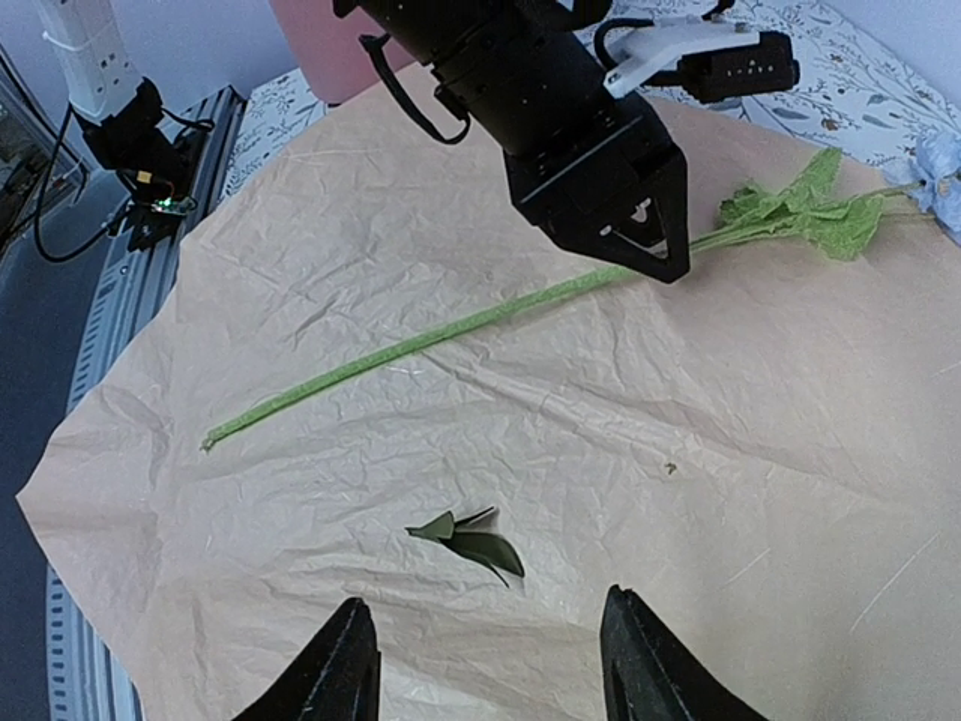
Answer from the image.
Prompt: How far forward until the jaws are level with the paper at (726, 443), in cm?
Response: Approx. 12.0 centimeters.

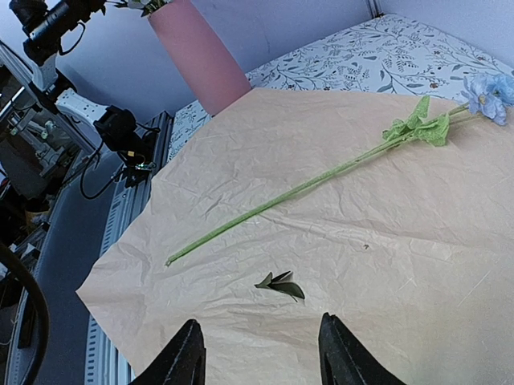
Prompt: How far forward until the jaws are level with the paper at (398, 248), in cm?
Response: Approx. 13.8 centimeters.

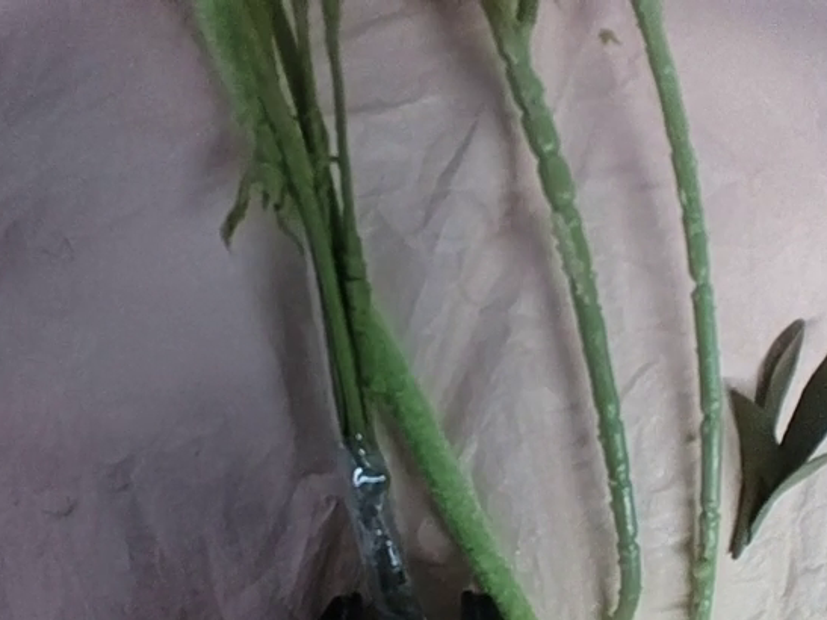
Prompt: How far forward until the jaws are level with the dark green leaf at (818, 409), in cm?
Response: Approx. 1.9 centimeters.

